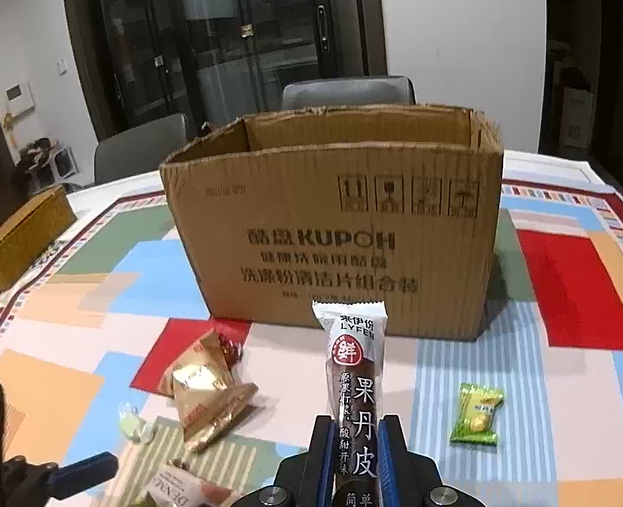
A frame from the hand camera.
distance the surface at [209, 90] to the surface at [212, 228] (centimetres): 161.8
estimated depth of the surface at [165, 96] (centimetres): 171.7
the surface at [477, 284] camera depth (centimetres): 22.1
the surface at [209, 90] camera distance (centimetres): 161.1
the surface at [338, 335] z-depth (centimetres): 13.6
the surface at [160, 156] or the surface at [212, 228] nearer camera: surface at [212, 228]
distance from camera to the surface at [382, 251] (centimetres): 23.1
